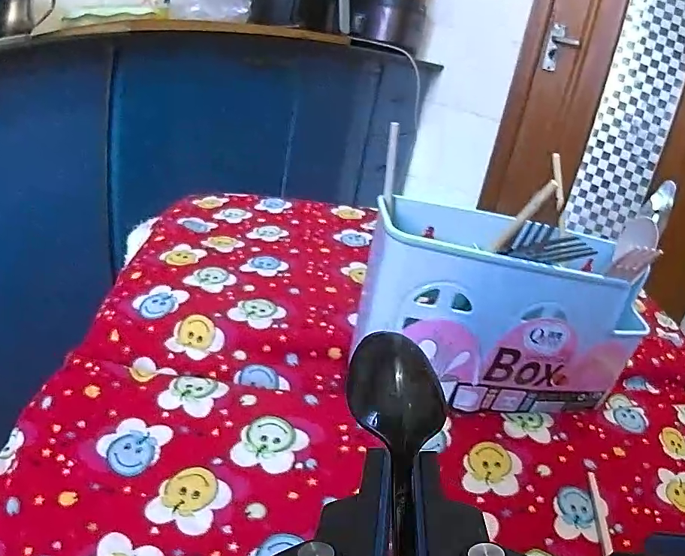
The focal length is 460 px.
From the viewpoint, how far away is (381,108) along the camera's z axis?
4.379 ft

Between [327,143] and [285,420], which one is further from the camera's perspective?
[327,143]

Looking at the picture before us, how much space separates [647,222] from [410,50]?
1.372m

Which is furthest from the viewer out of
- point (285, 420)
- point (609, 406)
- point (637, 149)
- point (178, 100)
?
point (637, 149)

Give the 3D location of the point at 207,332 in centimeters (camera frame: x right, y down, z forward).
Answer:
(-9.3, 3.5, 31.0)

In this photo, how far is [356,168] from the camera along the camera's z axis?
137.0cm

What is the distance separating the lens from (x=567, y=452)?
245 mm

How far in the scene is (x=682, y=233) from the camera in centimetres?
127.6

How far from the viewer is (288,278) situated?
0.386 m

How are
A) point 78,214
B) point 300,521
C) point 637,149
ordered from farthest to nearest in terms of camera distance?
point 637,149
point 78,214
point 300,521

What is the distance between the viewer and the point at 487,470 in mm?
230

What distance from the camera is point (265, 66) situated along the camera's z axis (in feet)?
2.788

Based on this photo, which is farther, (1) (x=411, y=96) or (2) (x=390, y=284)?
(1) (x=411, y=96)

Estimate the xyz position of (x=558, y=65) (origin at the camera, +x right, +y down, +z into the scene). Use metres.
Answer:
(0.687, -0.743, 1.325)

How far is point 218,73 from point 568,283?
0.729 metres

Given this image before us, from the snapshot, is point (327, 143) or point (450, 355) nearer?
point (450, 355)

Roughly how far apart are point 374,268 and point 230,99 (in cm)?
68.2

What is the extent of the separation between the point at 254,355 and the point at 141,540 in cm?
15.9

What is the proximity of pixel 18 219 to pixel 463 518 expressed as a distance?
2.169 feet

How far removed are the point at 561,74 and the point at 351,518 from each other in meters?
1.618

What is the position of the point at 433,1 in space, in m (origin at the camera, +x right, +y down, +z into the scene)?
(0.288, -1.022, 1.452)

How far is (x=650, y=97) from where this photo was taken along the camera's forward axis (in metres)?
1.205

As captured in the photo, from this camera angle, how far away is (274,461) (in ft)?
0.722
